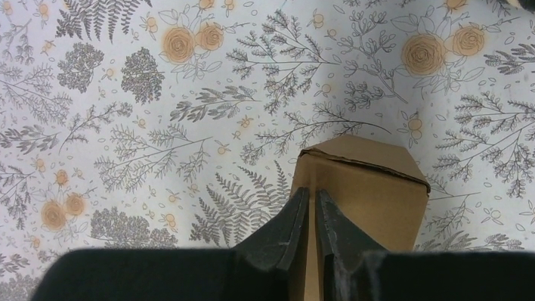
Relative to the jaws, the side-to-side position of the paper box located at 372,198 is 0.028 m to the right.
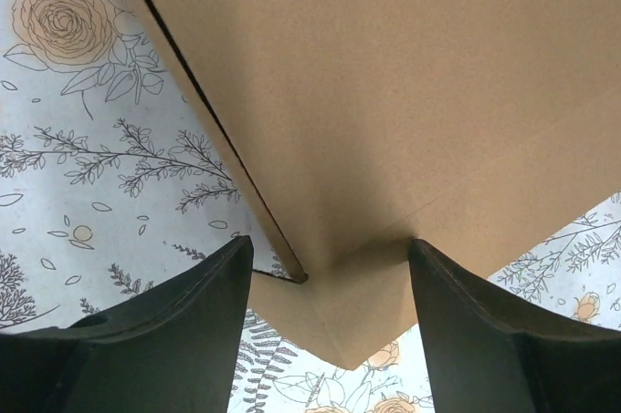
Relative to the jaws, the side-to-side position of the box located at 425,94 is 0.033 m to the right.
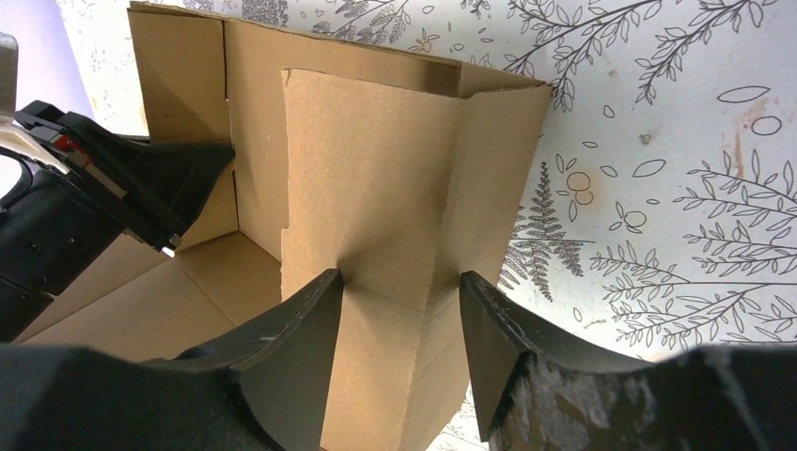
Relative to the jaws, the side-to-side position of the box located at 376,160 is 0.007 m to the left.
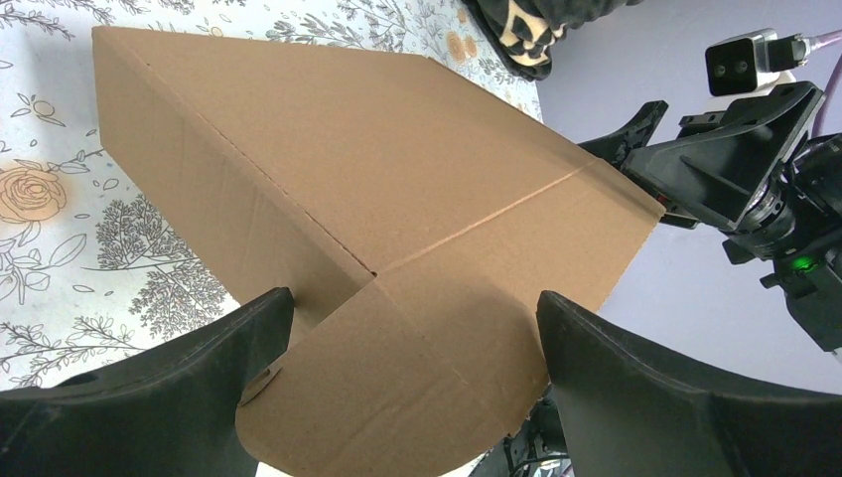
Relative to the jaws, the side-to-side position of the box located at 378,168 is 0.017 m to the left.
